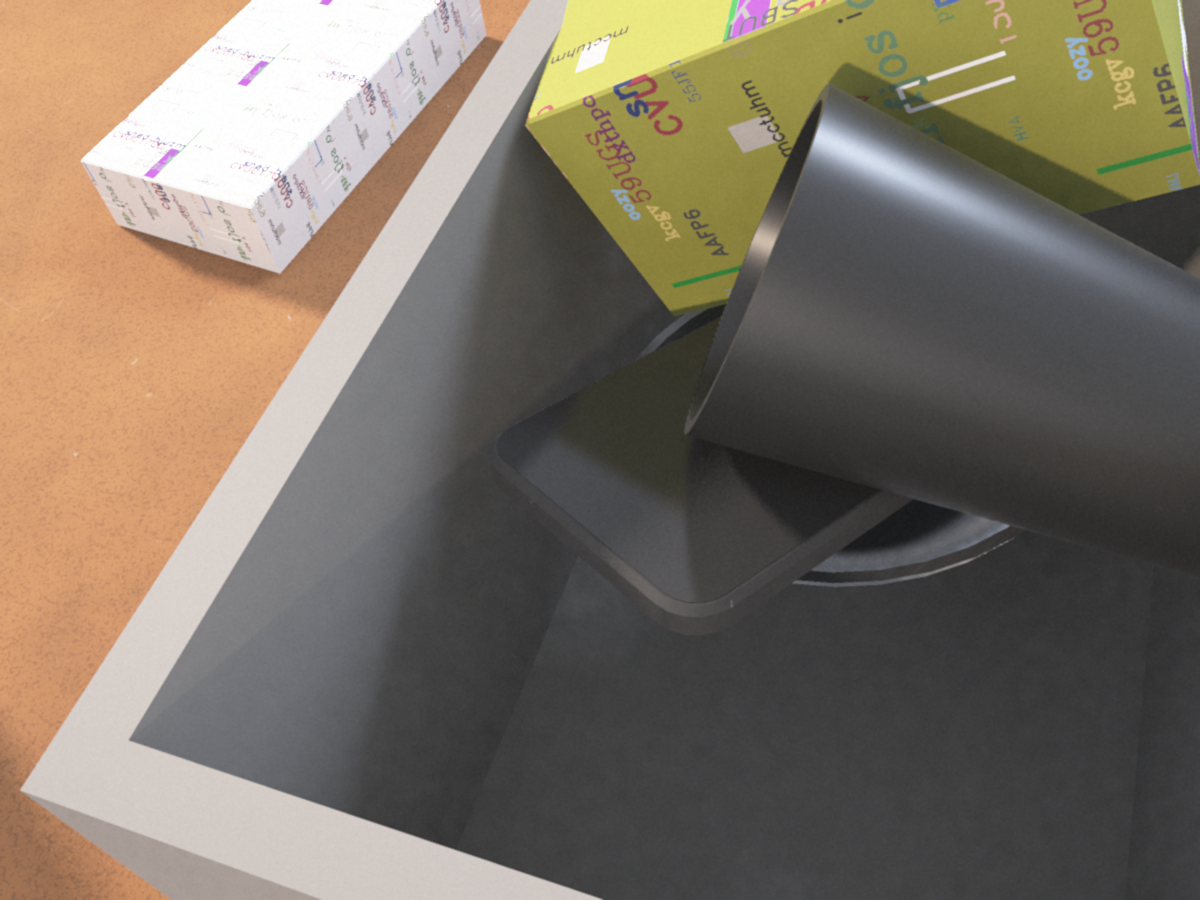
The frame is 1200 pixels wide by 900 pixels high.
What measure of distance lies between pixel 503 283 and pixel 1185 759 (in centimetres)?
19.8

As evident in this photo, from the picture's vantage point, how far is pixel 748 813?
0.33 m

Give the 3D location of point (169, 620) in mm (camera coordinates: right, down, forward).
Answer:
(-71, 28, 190)

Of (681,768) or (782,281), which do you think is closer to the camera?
(782,281)

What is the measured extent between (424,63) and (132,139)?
0.14m

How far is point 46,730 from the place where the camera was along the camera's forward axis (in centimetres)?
37.2

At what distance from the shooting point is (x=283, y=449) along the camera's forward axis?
20.9cm

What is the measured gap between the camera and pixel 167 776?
6.81 inches

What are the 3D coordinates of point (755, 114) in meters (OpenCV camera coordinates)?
(0.033, -0.072, 0.247)

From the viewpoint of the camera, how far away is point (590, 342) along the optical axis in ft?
1.15

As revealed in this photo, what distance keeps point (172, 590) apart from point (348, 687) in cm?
6.1

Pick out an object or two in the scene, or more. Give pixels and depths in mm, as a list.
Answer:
- box (278,121): 493 mm

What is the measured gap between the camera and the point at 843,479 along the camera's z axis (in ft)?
0.77

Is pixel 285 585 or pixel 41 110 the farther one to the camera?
pixel 41 110

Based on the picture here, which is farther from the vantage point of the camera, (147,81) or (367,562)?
(147,81)

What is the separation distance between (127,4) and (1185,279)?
23.77 inches

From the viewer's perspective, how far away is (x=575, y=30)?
275 millimetres

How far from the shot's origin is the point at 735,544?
221 millimetres
